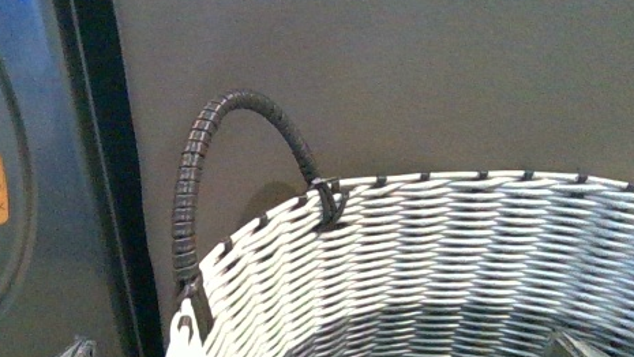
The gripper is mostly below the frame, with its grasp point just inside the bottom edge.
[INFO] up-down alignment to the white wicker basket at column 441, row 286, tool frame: 16.5 centimeters down
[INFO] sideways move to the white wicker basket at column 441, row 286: 12.0 centimeters right
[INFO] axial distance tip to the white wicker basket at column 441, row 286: 24.3 centimeters
